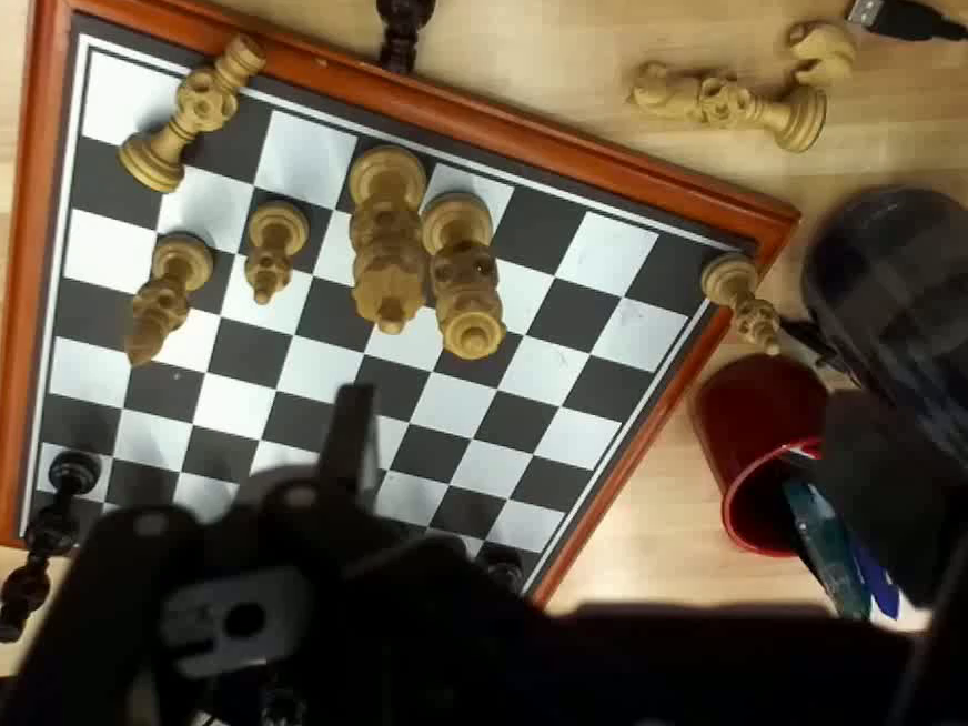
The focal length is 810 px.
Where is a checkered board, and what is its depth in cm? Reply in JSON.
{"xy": [510, 427], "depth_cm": 47.8}
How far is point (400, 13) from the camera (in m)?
0.348
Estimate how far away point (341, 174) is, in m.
0.387
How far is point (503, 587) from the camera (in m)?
0.090
